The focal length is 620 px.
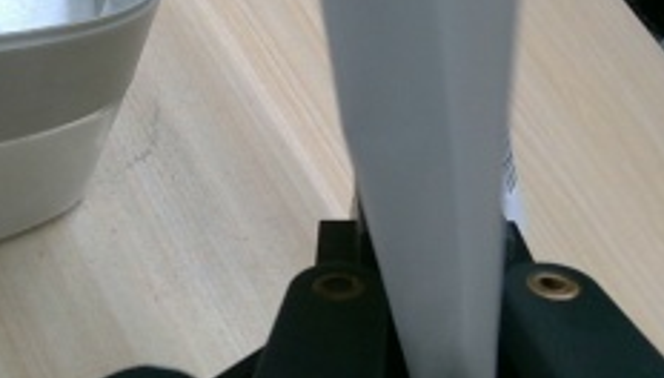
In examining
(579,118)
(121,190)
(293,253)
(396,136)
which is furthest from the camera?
(579,118)

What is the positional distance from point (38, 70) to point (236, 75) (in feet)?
0.48

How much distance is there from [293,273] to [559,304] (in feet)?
0.57

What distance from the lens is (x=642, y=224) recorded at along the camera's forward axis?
36.7 centimetres

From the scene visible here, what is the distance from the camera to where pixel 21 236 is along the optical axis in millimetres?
201

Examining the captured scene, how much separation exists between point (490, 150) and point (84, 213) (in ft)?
0.59

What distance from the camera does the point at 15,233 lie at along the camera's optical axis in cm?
20.0

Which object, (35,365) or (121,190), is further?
(121,190)

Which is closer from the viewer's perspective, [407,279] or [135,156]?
[407,279]

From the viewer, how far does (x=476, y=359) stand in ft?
0.24

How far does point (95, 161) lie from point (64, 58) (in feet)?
0.27

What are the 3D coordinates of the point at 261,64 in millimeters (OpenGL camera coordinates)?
(-31, 57, -281)

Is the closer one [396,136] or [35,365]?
[396,136]

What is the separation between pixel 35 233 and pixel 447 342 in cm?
17.0

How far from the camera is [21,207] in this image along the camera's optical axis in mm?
182

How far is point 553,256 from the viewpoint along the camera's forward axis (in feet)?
1.03

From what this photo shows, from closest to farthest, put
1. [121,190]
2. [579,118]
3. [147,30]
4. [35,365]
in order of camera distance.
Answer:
[147,30] < [35,365] < [121,190] < [579,118]

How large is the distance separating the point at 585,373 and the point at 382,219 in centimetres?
2.5

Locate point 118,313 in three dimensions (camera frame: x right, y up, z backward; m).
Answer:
(-0.068, -0.039, -0.204)

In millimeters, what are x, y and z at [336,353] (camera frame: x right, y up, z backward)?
(1, -17, -65)

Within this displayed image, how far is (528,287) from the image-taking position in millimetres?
74

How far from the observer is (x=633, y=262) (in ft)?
1.13

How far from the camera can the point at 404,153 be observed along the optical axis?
6.3 cm
